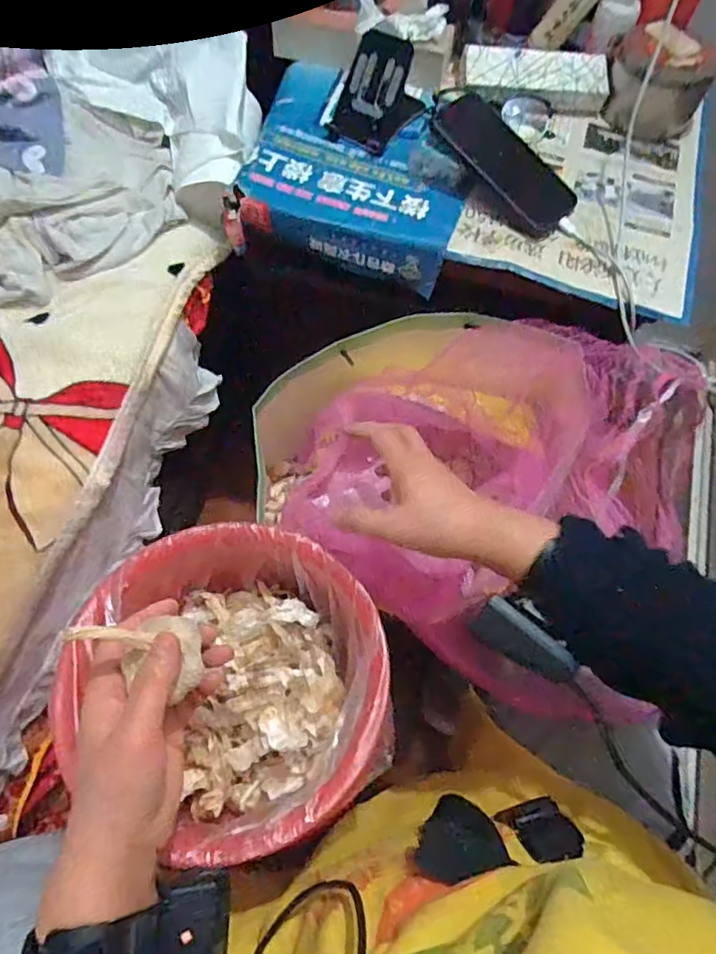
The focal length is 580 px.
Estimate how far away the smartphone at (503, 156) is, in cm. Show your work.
Opposite edges: (441, 101), (558, 228)
Real span across the view ≈ 17.4 cm
Span in the image = √((558 - 441)² + (228 - 101)²) = 173 px
Depth = focal length × real span / span in the image = 580 × 17.4 / 173 = 58.3 cm
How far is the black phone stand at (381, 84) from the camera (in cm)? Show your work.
Opposite edges: (408, 40), (364, 150)
Real span across the view ≈ 12.2 cm
Span in the image = √((408 - 364)² + (150 - 40)²) = 118 px
Depth = focal length × real span / span in the image = 580 × 12.2 / 118 = 60.0 cm
